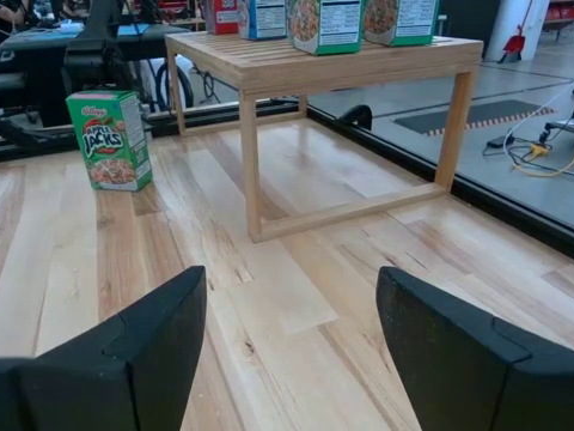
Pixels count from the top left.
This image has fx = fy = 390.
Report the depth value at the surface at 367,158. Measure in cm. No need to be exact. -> 59 cm
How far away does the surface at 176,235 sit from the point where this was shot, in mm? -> 411 mm
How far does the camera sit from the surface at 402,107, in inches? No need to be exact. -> 134 in
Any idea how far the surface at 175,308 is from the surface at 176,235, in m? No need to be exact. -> 0.35 m
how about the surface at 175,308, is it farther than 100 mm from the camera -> no
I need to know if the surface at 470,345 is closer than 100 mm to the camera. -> yes
